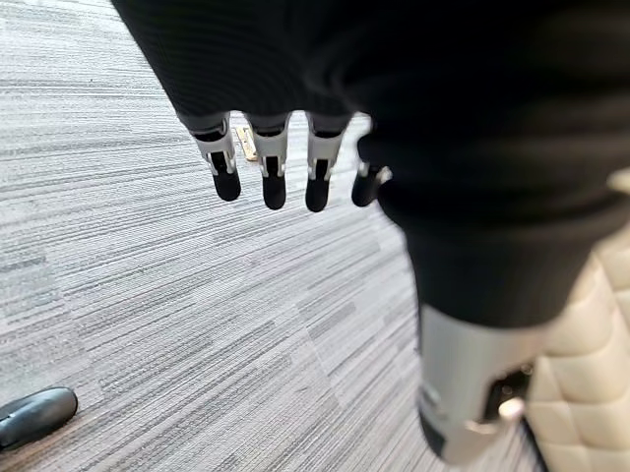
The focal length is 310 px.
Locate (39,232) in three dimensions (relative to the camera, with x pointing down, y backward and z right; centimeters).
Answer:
(-3.5, -49.9, -45.2)

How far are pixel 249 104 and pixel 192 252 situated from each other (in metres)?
0.614

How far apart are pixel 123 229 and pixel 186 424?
37.7cm

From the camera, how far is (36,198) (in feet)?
1.663

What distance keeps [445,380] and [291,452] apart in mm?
748

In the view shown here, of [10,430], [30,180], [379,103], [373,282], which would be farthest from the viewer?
[373,282]

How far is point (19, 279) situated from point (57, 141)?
24.7cm

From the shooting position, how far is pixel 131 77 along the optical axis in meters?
0.640

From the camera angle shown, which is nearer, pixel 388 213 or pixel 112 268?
pixel 388 213

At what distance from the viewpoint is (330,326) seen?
0.827 metres

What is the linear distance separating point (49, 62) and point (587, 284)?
1.652 metres

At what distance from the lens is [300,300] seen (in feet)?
2.582

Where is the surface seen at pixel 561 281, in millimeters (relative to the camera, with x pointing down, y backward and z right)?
(4, -48, 38)

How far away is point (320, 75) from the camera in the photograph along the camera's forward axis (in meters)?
0.063

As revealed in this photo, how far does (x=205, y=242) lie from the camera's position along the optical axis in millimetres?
665

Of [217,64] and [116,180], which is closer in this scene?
[217,64]

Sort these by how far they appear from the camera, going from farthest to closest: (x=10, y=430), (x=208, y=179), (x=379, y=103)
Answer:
(x=208, y=179), (x=10, y=430), (x=379, y=103)

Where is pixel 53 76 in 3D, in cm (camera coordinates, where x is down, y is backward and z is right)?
(-32.3, -55.4, -48.2)

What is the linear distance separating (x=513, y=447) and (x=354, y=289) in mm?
1043

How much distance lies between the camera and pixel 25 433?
41.7cm

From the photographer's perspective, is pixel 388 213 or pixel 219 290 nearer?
pixel 388 213

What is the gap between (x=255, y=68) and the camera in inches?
2.76

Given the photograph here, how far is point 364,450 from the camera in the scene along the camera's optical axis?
2.627ft
